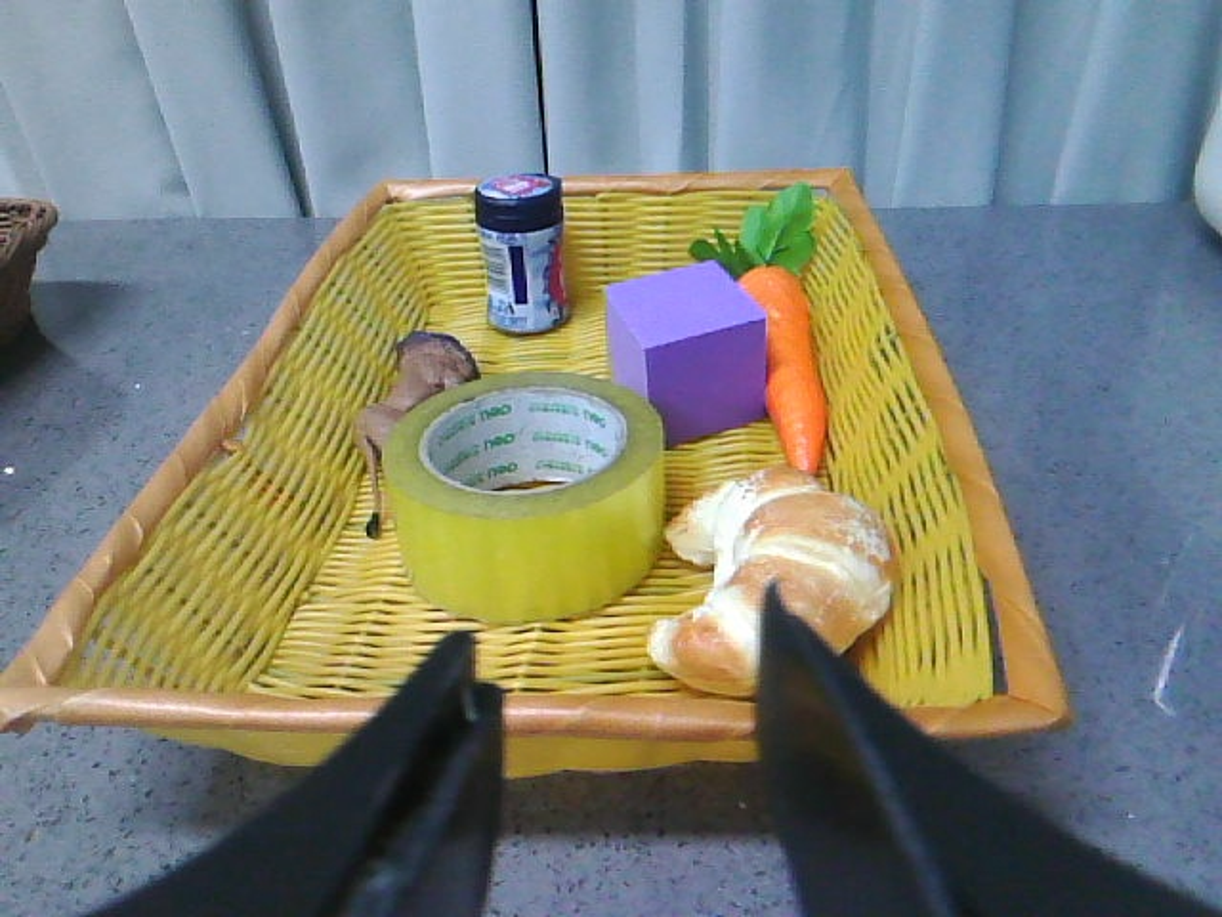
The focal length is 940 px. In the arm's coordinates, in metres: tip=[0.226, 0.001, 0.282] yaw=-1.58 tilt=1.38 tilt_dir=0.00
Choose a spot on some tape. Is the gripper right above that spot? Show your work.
Tape: pixel (529, 497)
Spot straight below the gripper: below the picture
Offset right in the picture ≈ -0.039 m
Offset up in the picture ≈ 0.196 m
Picture right, in the arm's axes = (cos(yaw), sin(yaw)) = (cos(-1.58), sin(-1.58)) = (-0.009, -1.000)
Picture up, in the arm's axes = (-sin(yaw), cos(yaw)) = (1.000, -0.009)
Move = offset right × picture right + offset up × picture up = -0.039 × (-0.009, -1.000) + 0.196 × (1.000, -0.009) = (0.196, 0.037) m
Target = tip + move = (0.226, 0.001) + (0.196, 0.037) = (0.422, 0.038) m
Length of the move = √(0.196² + 0.037²) = 0.199 m
Lined up (within 0.02 m)? 0.199 ≥ 0.02, so no
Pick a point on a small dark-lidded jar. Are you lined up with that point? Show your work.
Small dark-lidded jar: pixel (520, 255)
Spot straight below the gripper: below the picture
Offset right in the picture ≈ -0.057 m
Offset up in the picture ≈ 0.398 m
Picture right, in the arm's axes = (cos(yaw), sin(yaw)) = (cos(-1.58), sin(-1.58)) = (-0.009, -1.000)
Picture up, in the arm's axes = (-sin(yaw), cos(yaw)) = (1.000, -0.009)
Move = offset right × picture right + offset up × picture up = -0.057 × (-0.009, -1.000) + 0.398 × (1.000, -0.009) = (0.399, 0.053) m
Target = tip + move = (0.226, 0.001) + (0.399, 0.053) = (0.625, 0.054) m
Length of the move = √(0.399² + 0.053²) = 0.403 m
Lined up (within 0.02 m)? 0.403 ≥ 0.02, so no
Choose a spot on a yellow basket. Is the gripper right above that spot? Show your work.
Yellow basket: pixel (212, 518)
Spot straight below the gripper: below the picture
Offset right in the picture ≈ -0.158 m
Offset up in the picture ≈ 0.201 m
Picture right, in the arm's axes = (cos(yaw), sin(yaw)) = (cos(-1.58), sin(-1.58)) = (-0.009, -1.000)
Picture up, in the arm's axes = (-sin(yaw), cos(yaw)) = (1.000, -0.009)
Move = offset right × picture right + offset up × picture up = -0.158 × (-0.009, -1.000) + 0.201 × (1.000, -0.009) = (0.202, 0.156) m
Target = tip + move = (0.226, 0.001) + (0.202, 0.156) = (0.428, 0.157) m
Length of the move = √(0.202² + 0.156²) = 0.255 m
Lined up (within 0.02 m)? 0.255 ≥ 0.02, so no
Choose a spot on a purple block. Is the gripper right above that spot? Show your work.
Purple block: pixel (688, 348)
Spot straight below the gripper: below the picture
Offset right in the picture ≈ 0.026 m
Offset up in the picture ≈ 0.297 m
Picture right, in the arm's axes = (cos(yaw), sin(yaw)) = (cos(-1.58), sin(-1.58)) = (-0.009, -1.000)
Picture up, in the arm's axes = (-sin(yaw), cos(yaw)) = (1.000, -0.009)
Move = offset right × picture right + offset up × picture up = 0.026 × (-0.009, -1.000) + 0.297 × (1.000, -0.009) = (0.297, -0.029) m
Target = tip + move = (0.226, 0.001) + (0.297, -0.029) = (0.523, -0.028) m
Length of the move = √(0.297² + (-0.029)²) = 0.298 m
Lined up (within 0.02 m)? 0.298 ≥ 0.02, so no
